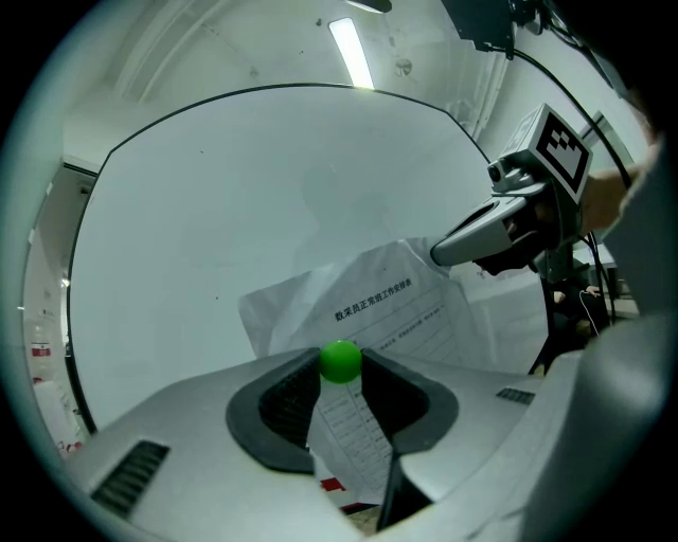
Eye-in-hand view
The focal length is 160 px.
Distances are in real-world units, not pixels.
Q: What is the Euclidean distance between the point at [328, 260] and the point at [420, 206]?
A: 5.5 inches
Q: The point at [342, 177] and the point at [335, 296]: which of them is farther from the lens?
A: the point at [342, 177]
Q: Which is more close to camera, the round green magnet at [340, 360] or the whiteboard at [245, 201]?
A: the round green magnet
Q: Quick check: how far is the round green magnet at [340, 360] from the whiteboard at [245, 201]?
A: 6.8 inches
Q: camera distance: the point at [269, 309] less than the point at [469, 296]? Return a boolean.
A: true
